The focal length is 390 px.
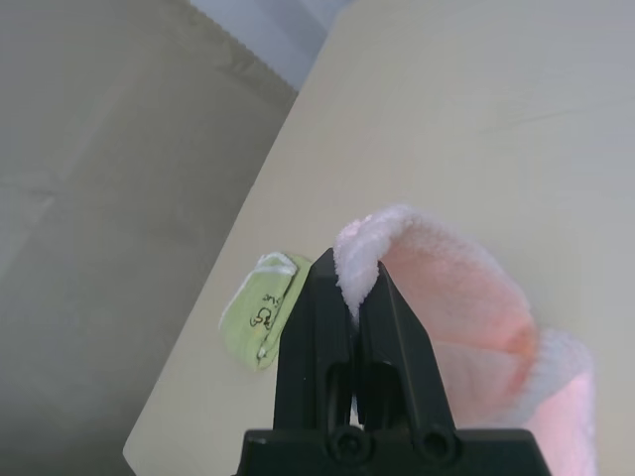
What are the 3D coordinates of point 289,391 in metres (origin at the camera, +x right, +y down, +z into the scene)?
(-0.005, 0.030, 0.077)

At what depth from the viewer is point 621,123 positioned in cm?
33.4

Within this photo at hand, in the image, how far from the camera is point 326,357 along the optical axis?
8.2cm

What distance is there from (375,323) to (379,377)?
0.012m

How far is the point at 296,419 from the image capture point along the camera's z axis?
0.071 m

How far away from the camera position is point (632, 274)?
0.279 metres

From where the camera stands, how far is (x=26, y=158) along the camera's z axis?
34.28 inches

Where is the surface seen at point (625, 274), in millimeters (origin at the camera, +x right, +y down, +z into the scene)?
(229, 27, 282)

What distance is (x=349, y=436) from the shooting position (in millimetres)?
65

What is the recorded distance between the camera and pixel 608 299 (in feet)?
0.927

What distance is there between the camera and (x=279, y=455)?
62 millimetres

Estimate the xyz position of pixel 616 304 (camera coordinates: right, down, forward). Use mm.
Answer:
(219, 48, 278)

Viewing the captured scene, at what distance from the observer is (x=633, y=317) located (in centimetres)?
26.7
